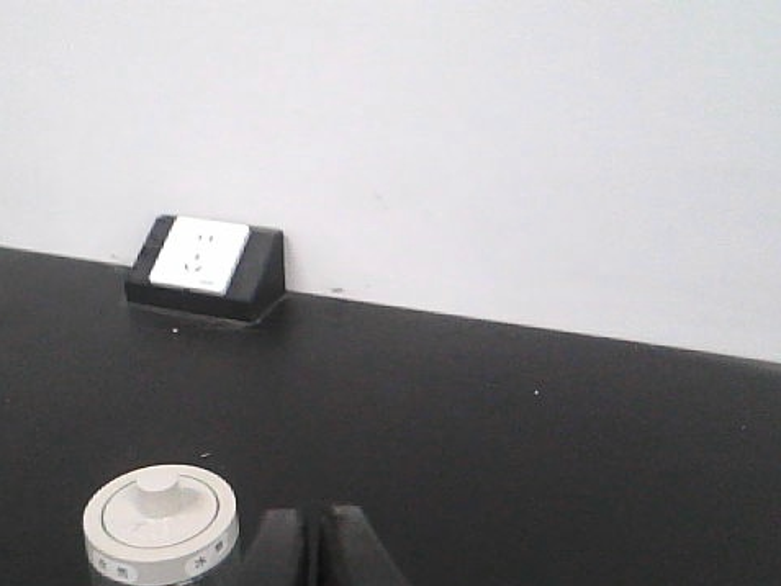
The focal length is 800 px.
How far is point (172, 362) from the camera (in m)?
0.736
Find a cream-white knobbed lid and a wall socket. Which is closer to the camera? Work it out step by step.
Cream-white knobbed lid: at (159, 524), depth: about 41.2 cm
Wall socket: at (200, 254), depth: about 83.1 cm
Comparison: 41.2 < 83.1
Closer to the camera: cream-white knobbed lid
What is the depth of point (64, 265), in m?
0.942
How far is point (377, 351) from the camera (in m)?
0.751
